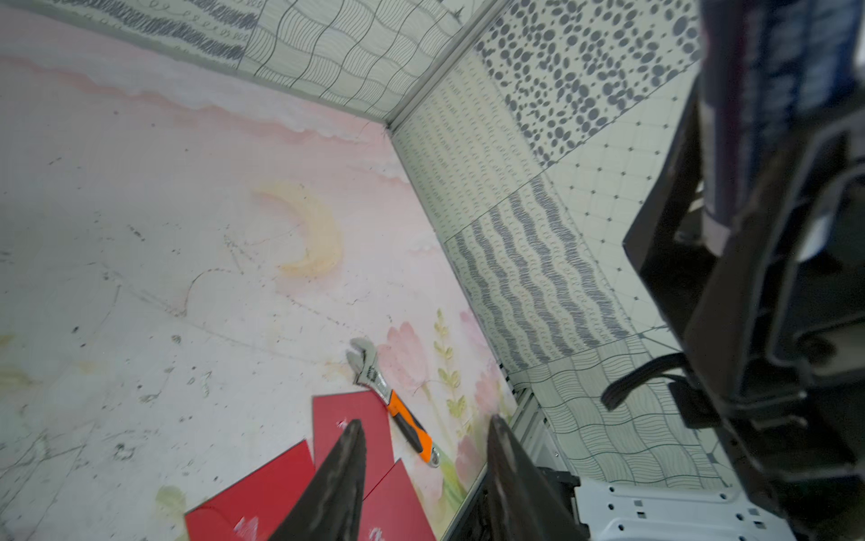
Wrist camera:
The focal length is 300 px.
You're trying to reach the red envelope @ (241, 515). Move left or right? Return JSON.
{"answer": "left"}
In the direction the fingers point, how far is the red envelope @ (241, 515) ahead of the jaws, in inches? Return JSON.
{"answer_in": 3.3}
